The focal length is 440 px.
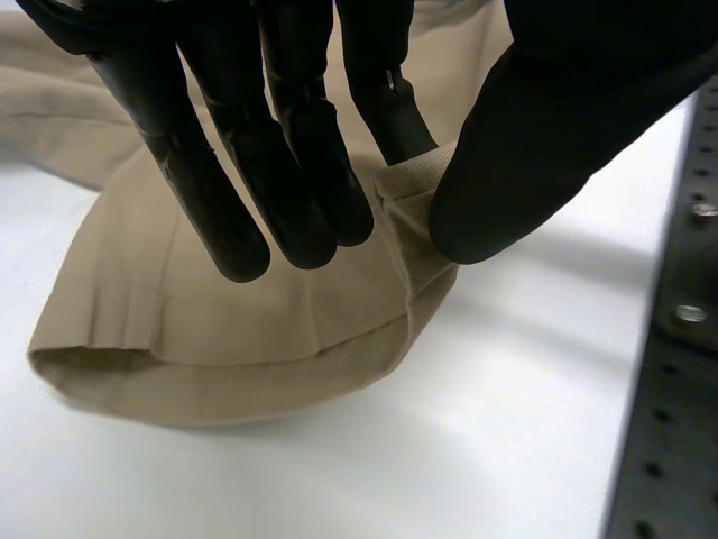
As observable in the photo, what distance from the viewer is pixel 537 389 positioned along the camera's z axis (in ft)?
0.729

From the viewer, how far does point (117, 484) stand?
0.211 metres

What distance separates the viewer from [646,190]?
0.905 feet

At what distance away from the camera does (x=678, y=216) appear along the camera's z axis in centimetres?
26.0

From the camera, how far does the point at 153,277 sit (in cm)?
25.9

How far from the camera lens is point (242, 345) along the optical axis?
241 millimetres

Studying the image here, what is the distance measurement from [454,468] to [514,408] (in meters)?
0.042

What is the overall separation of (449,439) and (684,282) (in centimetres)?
15.4

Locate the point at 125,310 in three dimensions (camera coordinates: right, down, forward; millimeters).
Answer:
(-132, 21, 246)

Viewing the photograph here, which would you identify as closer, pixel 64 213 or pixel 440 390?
pixel 440 390

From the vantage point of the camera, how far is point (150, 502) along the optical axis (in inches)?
8.13

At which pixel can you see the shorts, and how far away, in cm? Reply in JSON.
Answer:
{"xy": [247, 337], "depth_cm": 24.3}

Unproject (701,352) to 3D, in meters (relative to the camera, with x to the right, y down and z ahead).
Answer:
(0.168, 0.039, 0.214)

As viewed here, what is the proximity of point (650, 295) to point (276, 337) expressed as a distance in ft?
0.678

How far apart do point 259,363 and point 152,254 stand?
99 mm

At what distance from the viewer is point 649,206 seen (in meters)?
0.270

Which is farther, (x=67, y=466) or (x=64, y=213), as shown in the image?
(x=64, y=213)
